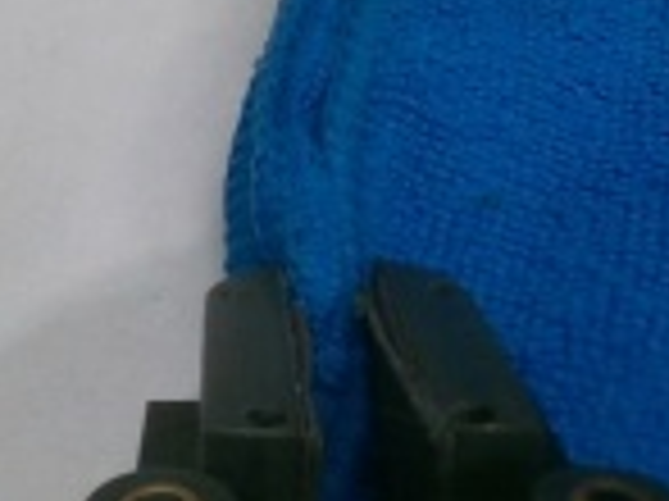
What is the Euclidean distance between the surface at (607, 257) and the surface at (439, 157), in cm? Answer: I'd say 2.1 cm.
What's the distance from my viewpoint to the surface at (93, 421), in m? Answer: I'd estimate 0.110 m.
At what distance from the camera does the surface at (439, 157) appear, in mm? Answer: 114 mm or so.
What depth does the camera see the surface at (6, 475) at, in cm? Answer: Somewhere near 10.5 cm.
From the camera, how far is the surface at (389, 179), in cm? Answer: Estimated at 11.0 cm.
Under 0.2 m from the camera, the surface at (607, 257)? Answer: Yes
